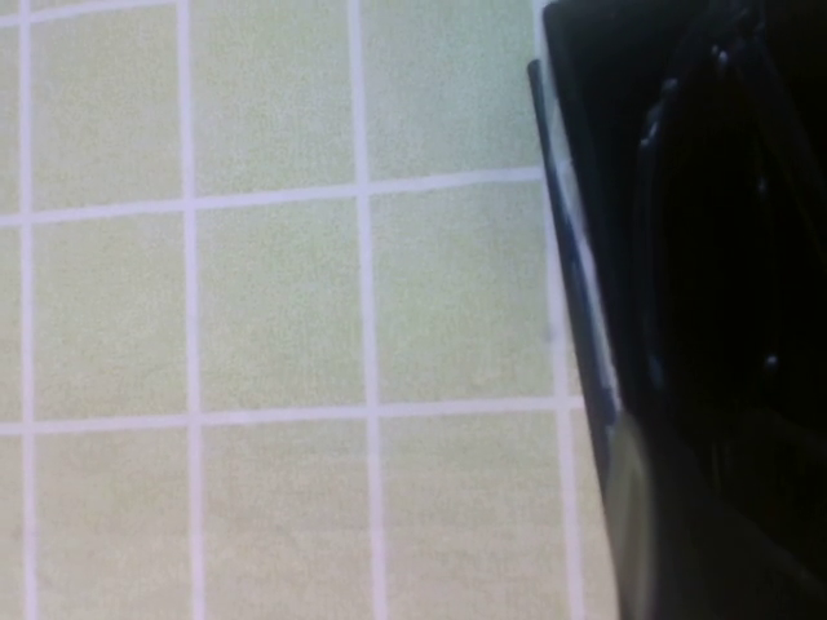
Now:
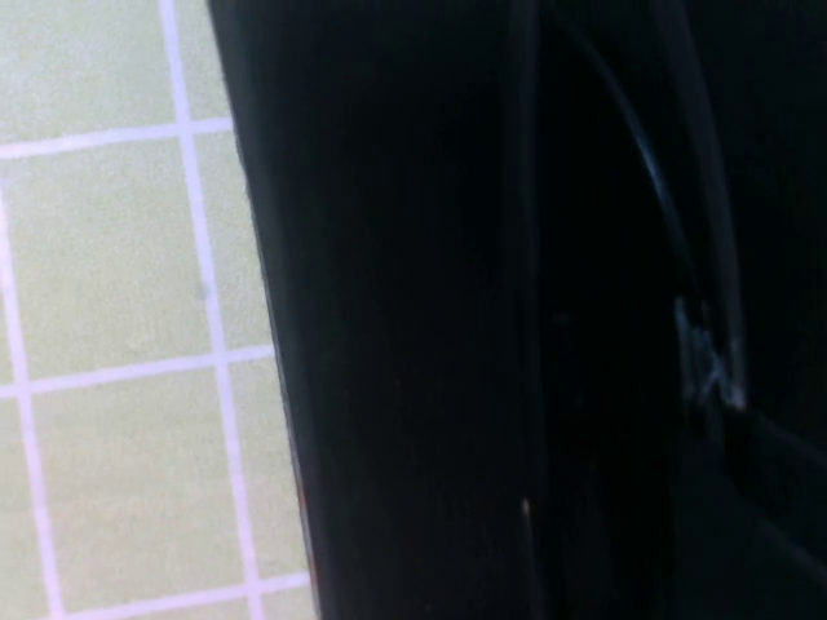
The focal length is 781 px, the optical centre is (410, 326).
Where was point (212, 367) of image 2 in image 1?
[553, 411]
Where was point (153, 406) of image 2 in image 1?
[492, 443]
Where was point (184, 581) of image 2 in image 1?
out of view
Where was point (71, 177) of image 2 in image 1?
[435, 214]
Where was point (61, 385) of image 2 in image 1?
[407, 412]
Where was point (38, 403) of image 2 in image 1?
[385, 427]
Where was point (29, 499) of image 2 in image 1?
[367, 519]
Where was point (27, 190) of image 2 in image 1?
[394, 224]
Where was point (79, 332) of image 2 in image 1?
[429, 363]
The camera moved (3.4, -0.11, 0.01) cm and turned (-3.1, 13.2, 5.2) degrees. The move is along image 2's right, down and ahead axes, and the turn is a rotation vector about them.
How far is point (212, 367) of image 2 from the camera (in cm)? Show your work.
In image 1: (553, 411)
Lens distortion: small
With the camera's turn undone = (553, 411) rotated by (3.1, -13.2, -5.2) degrees = (377, 362)
Parallax in x = 377 - 212 = 165 px
Pixels from centre = 377 - 410 = -33 px
Depth = (focal length × move right - pixels from centre × move ahead) / parallax = (781 × 3.4 - (-33) × 0.01) / 165 = (2655.4 - (-0.33)) / 165 = 2655.73 / 165 = 16.1 cm
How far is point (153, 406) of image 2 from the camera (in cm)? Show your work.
In image 1: (492, 443)
Lens distortion: small
With the camera's turn undone = (492, 443) rotated by (3.1, -13.2, -5.2) degrees = (320, 400)
Parallax in x = 320 - 153 = 167 px
Pixels from centre = 320 - 410 = -90 px
Depth = (focal length × move right - pixels from centre × move ahead) / parallax = (781 × 3.4 - (-90) × 0.01) / 167 = (2655.4 - (-0.9)) / 167 = 2656.3 / 167 = 15.9 cm
